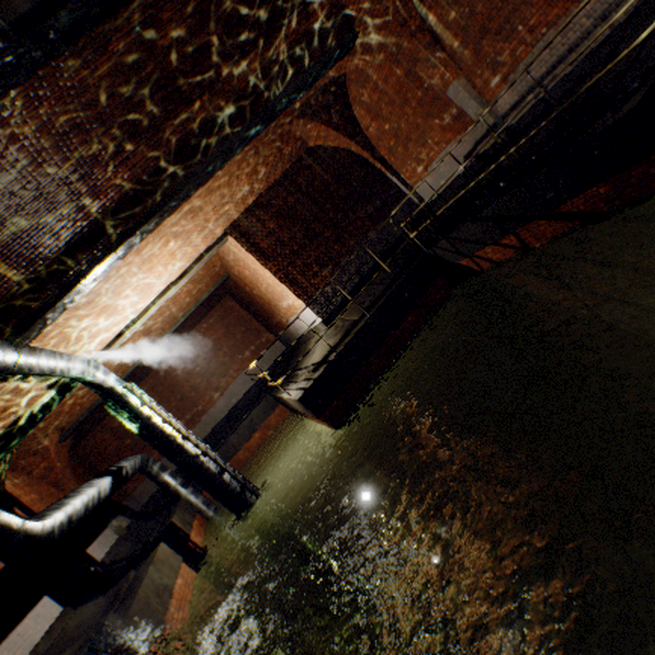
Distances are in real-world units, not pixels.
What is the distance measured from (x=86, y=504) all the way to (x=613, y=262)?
11.2 meters

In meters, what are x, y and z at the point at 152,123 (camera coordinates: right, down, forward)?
(-2.53, -2.99, 7.34)

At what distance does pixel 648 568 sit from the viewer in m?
7.17

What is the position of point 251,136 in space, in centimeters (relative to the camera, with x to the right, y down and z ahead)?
(-143, -370, 957)

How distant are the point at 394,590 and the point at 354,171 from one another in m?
11.7

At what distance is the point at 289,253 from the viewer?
14.2 metres

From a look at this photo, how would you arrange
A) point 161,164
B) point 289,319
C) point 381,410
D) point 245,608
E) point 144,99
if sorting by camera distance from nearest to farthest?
point 144,99
point 161,164
point 381,410
point 245,608
point 289,319

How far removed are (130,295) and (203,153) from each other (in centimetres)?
499

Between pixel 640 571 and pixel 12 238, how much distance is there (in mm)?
10406

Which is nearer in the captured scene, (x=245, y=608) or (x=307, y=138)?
(x=245, y=608)

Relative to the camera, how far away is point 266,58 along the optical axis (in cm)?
843

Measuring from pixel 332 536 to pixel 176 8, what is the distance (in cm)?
1678

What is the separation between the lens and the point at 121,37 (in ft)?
17.4

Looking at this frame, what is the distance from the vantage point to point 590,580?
25.8ft

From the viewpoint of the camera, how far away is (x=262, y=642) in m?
11.6

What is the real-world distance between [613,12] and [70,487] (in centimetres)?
1931

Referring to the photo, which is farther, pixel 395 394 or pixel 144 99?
pixel 395 394

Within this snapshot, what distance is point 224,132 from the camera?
8.92m

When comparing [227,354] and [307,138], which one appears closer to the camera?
[307,138]

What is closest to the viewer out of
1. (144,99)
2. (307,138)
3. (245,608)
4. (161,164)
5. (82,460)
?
(144,99)

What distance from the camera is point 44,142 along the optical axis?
19.2ft

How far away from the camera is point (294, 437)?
21.2 metres

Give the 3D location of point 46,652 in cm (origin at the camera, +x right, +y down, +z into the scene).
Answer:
(-539, 630, 982)
